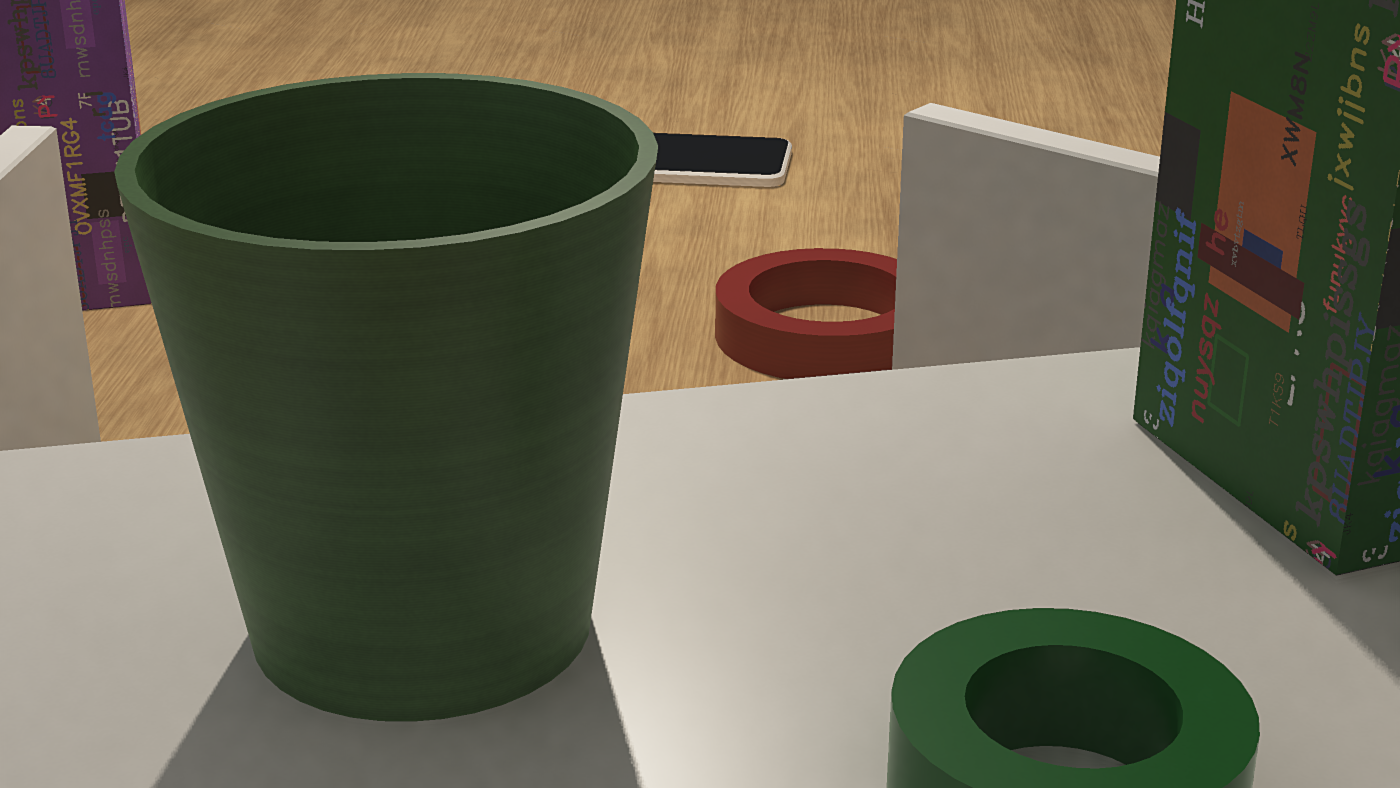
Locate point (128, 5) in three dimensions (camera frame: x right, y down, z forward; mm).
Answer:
(-431, -293, 1536)

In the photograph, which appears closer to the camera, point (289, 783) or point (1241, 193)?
point (289, 783)

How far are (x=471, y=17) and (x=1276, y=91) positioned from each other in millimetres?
1195

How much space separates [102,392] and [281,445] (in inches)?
26.05

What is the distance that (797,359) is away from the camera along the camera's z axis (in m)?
0.938

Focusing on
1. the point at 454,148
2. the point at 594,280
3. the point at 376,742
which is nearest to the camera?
the point at 594,280

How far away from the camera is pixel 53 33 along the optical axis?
954mm

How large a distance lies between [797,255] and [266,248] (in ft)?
2.442

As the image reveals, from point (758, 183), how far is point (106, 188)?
1.216 ft

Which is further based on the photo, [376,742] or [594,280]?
[376,742]

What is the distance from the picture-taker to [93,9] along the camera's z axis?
954mm

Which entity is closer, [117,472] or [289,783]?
[289,783]

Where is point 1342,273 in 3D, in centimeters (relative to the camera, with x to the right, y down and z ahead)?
(11.2, -2.1, 35.6)

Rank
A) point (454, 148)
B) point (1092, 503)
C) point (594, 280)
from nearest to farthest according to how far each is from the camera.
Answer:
point (594, 280) < point (454, 148) < point (1092, 503)

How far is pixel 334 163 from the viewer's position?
35.5 cm

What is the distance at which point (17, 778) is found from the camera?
317 mm

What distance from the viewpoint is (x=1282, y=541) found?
38.4cm

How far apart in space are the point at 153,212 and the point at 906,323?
1.246ft

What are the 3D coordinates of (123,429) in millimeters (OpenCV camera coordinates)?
(-254, 16, 897)

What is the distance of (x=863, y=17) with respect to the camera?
150.7 cm

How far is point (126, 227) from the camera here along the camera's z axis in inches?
39.46

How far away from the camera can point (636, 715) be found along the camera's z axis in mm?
333

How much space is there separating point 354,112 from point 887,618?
0.129 m
